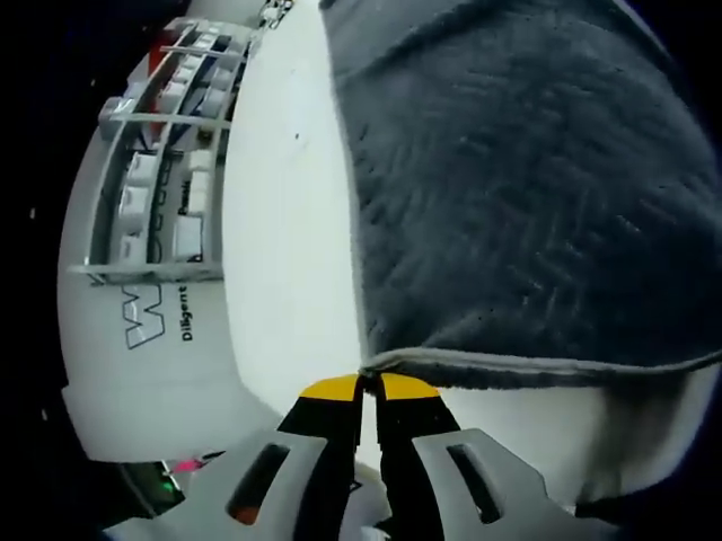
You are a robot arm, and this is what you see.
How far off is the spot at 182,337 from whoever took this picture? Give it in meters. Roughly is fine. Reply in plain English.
The depth is 1.7 m.
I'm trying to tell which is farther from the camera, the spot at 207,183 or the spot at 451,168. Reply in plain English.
It's the spot at 207,183.
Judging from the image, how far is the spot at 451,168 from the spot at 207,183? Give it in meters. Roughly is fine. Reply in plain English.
Straight line: 2.5 m.
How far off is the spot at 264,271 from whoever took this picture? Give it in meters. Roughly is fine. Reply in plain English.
Depth: 0.4 m.
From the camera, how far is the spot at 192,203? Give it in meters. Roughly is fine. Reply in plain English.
About 1.8 m from the camera.
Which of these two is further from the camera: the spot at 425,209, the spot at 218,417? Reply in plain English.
The farther one is the spot at 218,417.
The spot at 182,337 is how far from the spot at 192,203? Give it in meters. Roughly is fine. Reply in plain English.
Roughly 1.3 m.
